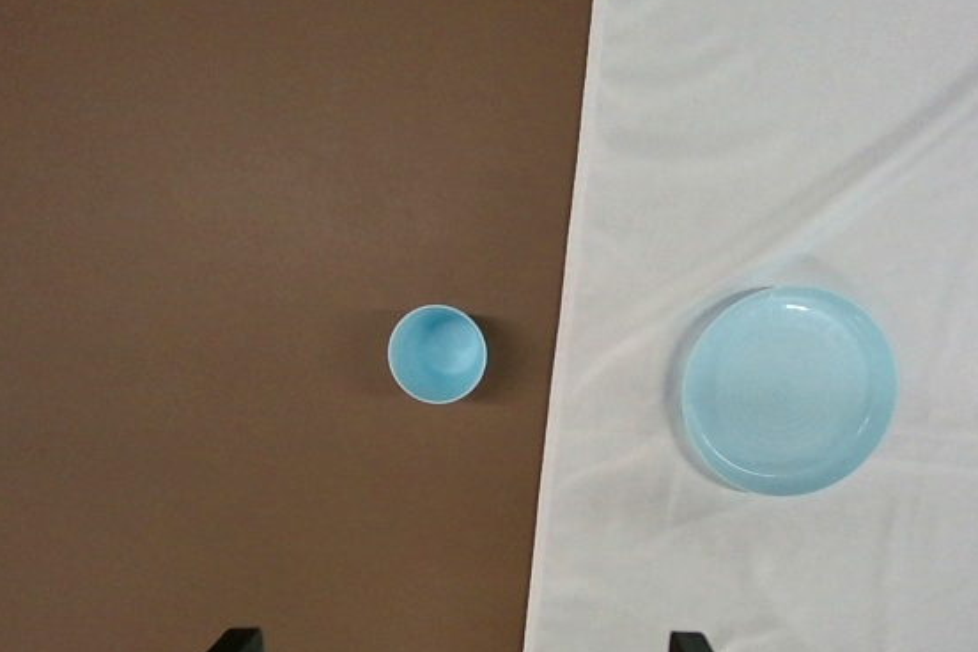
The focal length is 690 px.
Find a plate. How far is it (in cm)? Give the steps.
Pixel: (789, 390)
Edges: (681, 391), (895, 391)
Apparent size = 895 − 681 = 214 px
Real size ≈ 18.8 cm
Depth = focal length × real size / apparent size = 690 × 18.8 / 214 = 60.6 cm
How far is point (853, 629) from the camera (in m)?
0.649
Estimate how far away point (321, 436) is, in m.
0.630
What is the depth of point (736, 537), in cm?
63.5
